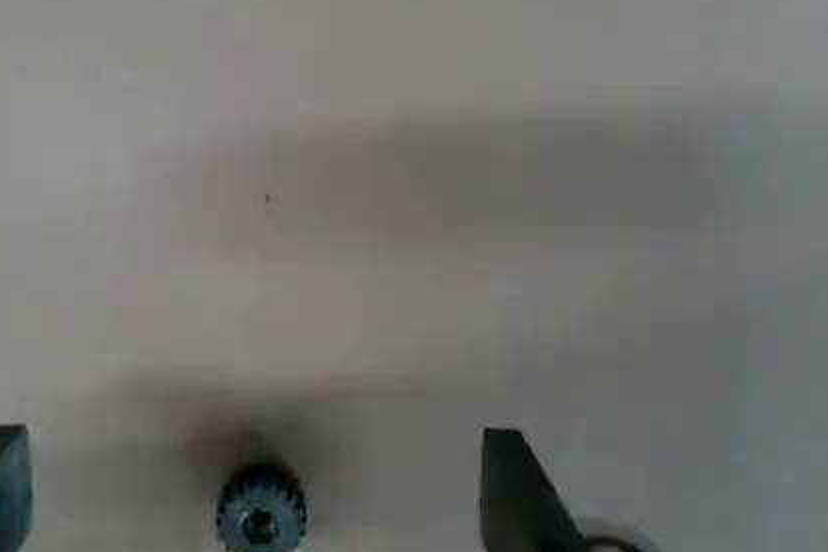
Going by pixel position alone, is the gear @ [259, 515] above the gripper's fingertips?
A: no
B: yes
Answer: A: no
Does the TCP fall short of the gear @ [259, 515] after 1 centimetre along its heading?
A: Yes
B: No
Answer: A: Yes
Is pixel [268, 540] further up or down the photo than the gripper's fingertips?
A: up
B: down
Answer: B: down
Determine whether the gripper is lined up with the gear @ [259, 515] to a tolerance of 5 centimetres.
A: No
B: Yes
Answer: B: Yes
